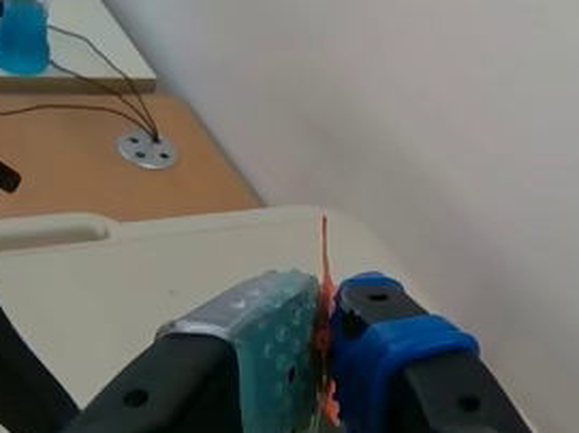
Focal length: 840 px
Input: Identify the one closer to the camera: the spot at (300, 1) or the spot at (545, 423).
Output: spot at (545, 423)
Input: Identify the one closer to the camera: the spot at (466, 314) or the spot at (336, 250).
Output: spot at (336, 250)
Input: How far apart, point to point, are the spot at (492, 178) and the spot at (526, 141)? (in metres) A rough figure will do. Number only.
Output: 0.05
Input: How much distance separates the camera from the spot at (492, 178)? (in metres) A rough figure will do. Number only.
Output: 0.77
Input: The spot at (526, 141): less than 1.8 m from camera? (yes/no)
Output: yes
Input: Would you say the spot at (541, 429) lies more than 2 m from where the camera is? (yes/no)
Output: no
